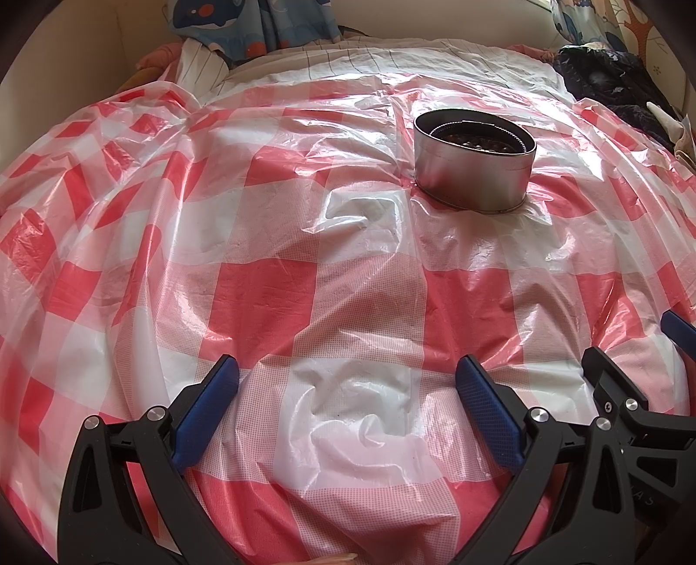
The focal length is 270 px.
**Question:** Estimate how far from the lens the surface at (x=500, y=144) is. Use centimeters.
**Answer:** 16.9 cm from the camera.

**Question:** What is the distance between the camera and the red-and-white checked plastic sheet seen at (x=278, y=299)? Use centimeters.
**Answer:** It's roughly 12.5 cm from the lens.

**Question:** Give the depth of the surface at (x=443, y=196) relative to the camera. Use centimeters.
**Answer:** Maybe 17.4 cm.

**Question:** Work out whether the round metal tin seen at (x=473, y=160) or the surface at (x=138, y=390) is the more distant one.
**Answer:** The round metal tin seen at (x=473, y=160), I'd say.

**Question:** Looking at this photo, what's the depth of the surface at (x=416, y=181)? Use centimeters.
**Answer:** 18.8 cm, roughly.

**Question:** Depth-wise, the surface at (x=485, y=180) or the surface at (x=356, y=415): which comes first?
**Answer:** The surface at (x=356, y=415) is in front.

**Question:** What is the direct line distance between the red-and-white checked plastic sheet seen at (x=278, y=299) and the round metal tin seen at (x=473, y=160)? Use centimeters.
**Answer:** Around 14.2 cm, point to point.

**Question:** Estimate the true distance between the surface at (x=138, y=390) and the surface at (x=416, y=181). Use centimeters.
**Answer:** I get 21.6 cm.

